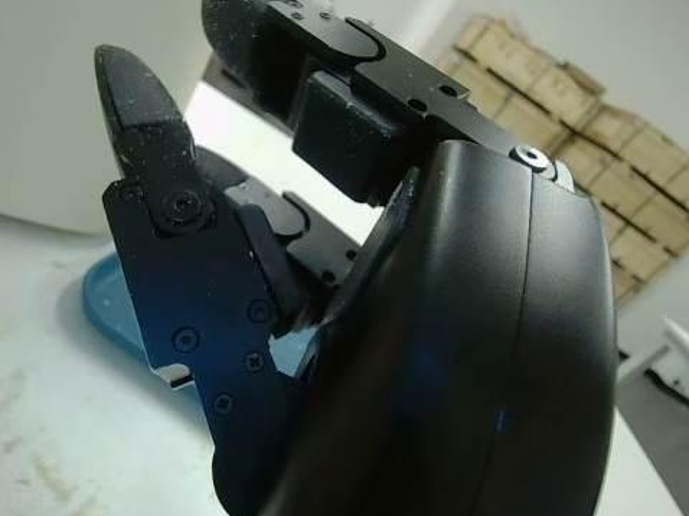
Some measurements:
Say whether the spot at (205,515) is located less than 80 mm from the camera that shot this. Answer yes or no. No.
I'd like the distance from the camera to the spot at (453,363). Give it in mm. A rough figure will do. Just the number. 54
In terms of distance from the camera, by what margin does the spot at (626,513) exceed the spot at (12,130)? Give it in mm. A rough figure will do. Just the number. 189
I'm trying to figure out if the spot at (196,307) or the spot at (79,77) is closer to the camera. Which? spot at (196,307)
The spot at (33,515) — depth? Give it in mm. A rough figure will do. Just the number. 140
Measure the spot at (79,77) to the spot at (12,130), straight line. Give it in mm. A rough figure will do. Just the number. 43
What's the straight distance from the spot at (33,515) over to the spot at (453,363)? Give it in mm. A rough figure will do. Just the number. 165
